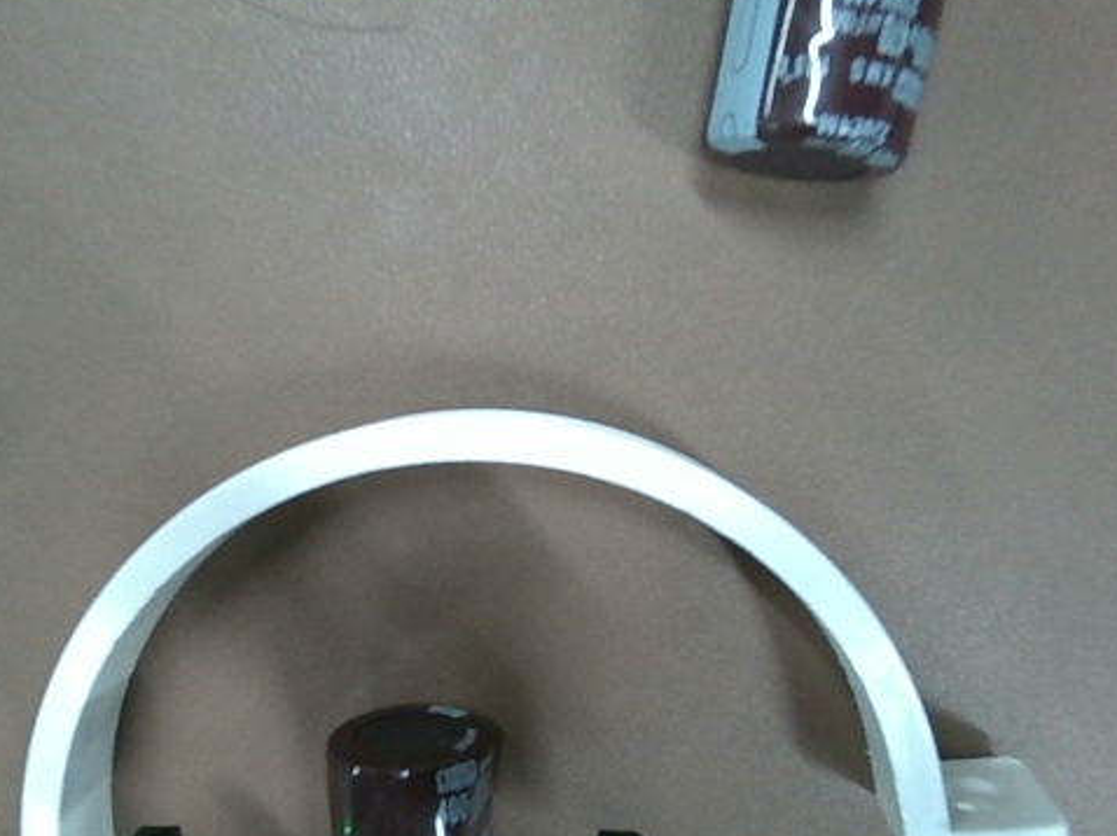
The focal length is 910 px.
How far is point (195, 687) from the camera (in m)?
0.176
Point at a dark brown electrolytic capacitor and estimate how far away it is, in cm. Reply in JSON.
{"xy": [823, 71], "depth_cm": 12.3}
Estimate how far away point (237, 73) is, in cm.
15.1
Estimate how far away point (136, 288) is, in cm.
16.0
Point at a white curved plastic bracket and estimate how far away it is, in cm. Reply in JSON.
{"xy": [975, 813], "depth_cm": 15.1}
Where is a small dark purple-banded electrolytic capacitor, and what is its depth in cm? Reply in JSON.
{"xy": [407, 767], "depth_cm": 15.2}
